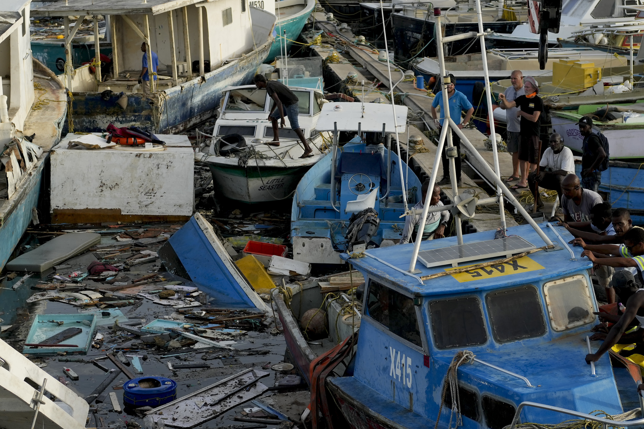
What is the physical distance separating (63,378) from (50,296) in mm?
2664

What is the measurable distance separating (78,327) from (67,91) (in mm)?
8907

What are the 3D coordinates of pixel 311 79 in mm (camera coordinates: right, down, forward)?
(-225, -2758, 20343)

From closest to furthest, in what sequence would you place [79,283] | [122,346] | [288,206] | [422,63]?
1. [122,346]
2. [79,283]
3. [288,206]
4. [422,63]

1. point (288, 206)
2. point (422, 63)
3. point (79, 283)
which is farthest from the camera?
point (422, 63)

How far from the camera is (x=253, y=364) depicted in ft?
36.5

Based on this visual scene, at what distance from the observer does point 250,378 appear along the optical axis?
10554 mm

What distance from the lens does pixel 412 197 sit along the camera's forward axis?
14.0m

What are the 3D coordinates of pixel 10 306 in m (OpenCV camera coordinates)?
(-4.09, 1.22, 13.04)

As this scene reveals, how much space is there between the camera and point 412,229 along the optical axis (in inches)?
420

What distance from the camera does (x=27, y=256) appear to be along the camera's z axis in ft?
46.8

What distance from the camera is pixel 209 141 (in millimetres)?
19461

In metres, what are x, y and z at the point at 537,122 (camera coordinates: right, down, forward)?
(3.05, -1.30, 14.03)

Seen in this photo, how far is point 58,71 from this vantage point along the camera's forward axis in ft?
82.4

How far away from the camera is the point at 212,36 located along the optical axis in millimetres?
23820

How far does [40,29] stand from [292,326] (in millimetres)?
30094

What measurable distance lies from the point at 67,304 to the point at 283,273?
2.87 m

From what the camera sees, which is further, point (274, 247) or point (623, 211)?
point (274, 247)

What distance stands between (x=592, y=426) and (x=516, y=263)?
1520mm

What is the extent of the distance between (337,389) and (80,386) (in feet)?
11.7

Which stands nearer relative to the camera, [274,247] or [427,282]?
[427,282]

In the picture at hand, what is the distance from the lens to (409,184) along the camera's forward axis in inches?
562

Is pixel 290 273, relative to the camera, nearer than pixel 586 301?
No
